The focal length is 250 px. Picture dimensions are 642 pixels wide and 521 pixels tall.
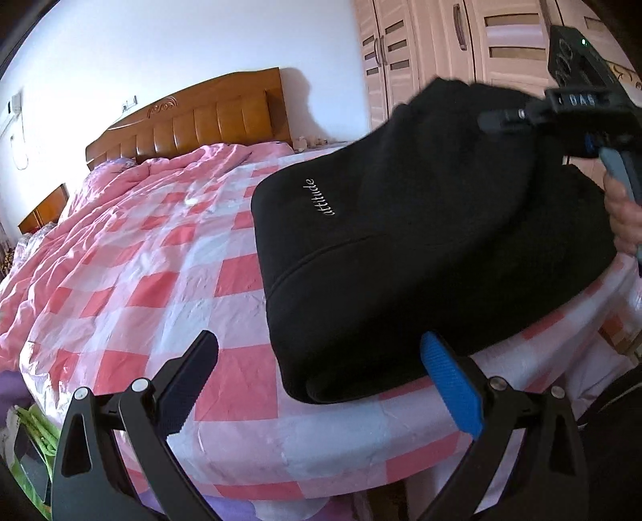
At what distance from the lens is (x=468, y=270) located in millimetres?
105

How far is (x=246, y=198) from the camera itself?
0.375 metres

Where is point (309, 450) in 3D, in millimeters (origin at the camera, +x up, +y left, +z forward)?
(-96, 6, 101)

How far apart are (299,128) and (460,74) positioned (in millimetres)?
1302

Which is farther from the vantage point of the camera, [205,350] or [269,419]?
[269,419]

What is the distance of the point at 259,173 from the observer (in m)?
0.479

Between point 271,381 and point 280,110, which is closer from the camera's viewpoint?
point 271,381

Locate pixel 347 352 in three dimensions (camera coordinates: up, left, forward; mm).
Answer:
(-39, -12, 104)

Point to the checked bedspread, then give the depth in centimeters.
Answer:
(133, 281), 23.9 centimeters

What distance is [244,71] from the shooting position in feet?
4.278

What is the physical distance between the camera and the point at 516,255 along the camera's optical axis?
0.329 feet

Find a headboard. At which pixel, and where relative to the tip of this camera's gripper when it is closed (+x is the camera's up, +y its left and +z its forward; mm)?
(209,120), offset (1025, 762, 1242)

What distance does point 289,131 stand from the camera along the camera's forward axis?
1596 millimetres

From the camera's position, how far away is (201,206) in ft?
1.280

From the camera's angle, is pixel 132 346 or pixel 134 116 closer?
pixel 132 346

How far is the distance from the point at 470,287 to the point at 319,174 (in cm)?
16.8

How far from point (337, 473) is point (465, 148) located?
0.215 metres

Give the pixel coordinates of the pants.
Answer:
(421, 249)

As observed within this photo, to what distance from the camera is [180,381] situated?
0.234ft

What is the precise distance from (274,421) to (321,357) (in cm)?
5.5
